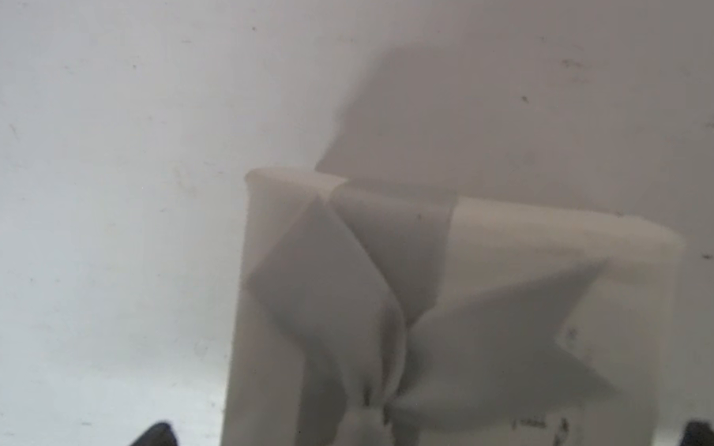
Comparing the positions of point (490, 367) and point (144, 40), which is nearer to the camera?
point (490, 367)

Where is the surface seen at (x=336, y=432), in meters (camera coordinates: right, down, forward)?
(-0.002, 0.030, 0.090)

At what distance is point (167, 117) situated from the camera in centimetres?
13.1

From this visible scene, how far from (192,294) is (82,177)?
0.122ft

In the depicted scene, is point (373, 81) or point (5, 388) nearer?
point (373, 81)

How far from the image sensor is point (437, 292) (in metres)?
0.087

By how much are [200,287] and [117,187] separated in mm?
30

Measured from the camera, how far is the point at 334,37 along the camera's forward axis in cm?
12.1

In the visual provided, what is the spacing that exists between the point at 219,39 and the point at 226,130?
20 millimetres

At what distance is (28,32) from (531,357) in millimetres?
135

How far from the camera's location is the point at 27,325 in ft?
0.476

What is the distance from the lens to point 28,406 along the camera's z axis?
0.484ft

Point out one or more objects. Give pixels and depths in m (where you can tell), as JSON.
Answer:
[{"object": "grey ribbon bow", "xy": [372, 401], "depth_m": 0.088}, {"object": "small white jewelry box", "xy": [503, 255]}]

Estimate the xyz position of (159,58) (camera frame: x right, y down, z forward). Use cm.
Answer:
(-4.6, -3.7, 13.0)

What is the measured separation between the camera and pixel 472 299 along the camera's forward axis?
86 millimetres

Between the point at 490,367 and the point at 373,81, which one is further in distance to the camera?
the point at 373,81

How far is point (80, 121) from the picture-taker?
136 mm

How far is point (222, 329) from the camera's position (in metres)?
0.135
